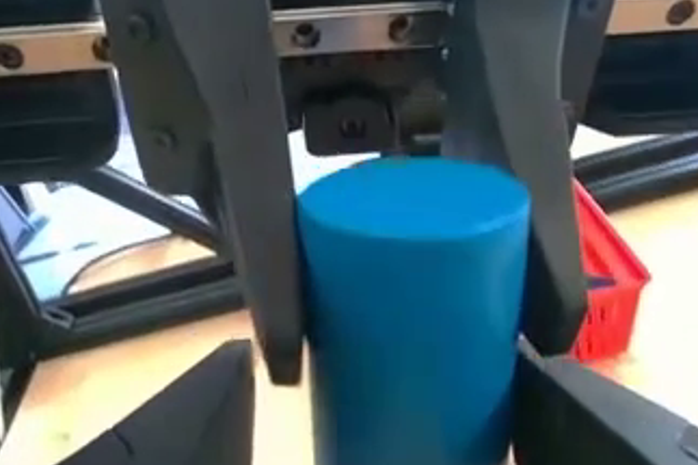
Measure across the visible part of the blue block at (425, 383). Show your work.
Physical span ≈ 2.7 cm
Endpoints: (312, 383), (511, 383)
Apparent span = 511 - 312 = 199 px
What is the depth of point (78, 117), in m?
0.151
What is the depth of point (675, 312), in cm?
43.9
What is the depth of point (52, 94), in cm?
14.9
